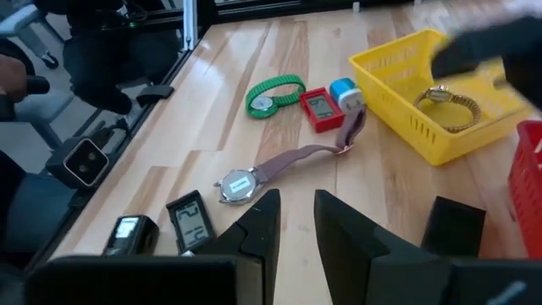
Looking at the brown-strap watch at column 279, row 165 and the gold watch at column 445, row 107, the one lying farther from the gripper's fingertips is the gold watch.
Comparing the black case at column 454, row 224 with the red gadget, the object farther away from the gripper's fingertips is the red gadget.
